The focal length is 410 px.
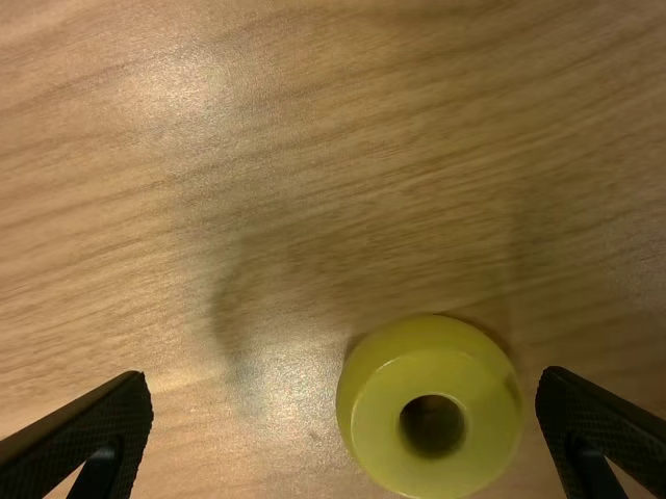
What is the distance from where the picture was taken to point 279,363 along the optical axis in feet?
0.40

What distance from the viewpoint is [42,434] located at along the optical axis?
6.2 centimetres

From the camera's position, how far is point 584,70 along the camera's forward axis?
0.10 metres

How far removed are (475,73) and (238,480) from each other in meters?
0.14

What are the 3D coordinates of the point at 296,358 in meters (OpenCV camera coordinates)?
(-0.012, 0.033, 0.120)

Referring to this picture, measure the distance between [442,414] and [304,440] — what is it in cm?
4.4

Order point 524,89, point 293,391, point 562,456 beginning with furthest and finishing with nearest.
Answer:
point 293,391 → point 524,89 → point 562,456

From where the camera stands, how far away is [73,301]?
121 millimetres

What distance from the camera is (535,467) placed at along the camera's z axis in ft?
0.40

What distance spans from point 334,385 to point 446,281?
0.149 ft

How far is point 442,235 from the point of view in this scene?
11.1cm

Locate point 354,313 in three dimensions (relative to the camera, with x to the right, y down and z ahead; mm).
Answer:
(5, 19, 117)

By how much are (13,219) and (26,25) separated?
0.174ft

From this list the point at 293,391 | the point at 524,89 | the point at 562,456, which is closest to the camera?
the point at 562,456

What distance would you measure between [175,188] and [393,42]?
2.74 inches

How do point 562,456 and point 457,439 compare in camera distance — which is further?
point 457,439

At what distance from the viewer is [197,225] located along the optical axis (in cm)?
11.4

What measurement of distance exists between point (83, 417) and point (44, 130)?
0.279 ft

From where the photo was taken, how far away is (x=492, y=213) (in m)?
0.11

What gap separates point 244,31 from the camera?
0.10 metres

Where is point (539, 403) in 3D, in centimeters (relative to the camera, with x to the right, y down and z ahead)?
(4.1, 3.1, 8.1)

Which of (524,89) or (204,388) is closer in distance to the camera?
(524,89)

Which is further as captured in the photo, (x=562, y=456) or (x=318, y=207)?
(x=318, y=207)
